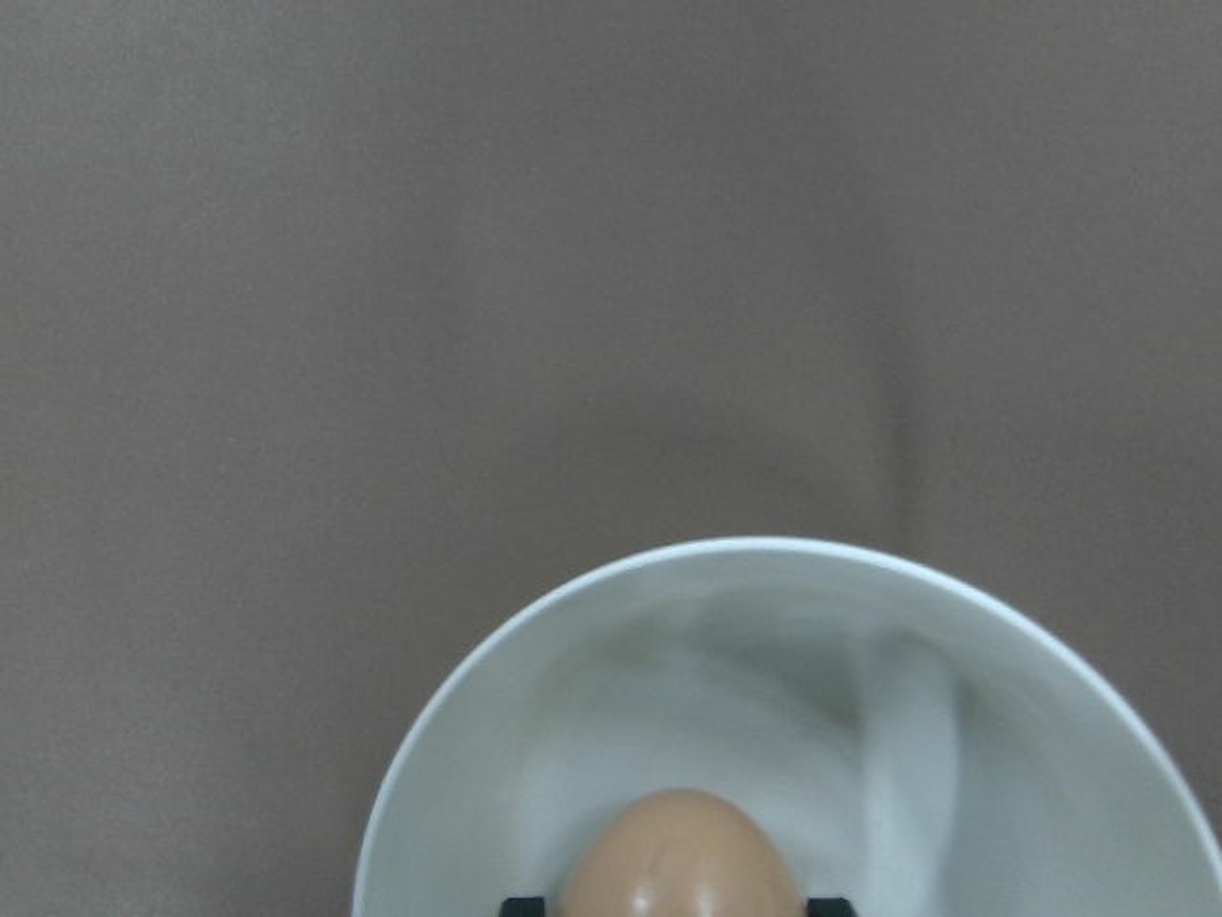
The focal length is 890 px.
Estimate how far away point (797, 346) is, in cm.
16.7
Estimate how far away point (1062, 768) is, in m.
0.137
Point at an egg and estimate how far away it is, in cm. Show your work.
Pixel: (680, 854)
Edge pixels: (585, 853), (778, 853)
Size in the image = 778 - 585 = 193 px
Actual size ≈ 3.3 cm
Distance from the camera = focal length * actual size / size in the image = 890 * 3.3 / 193 = 15.2 cm
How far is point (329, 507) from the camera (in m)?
0.183
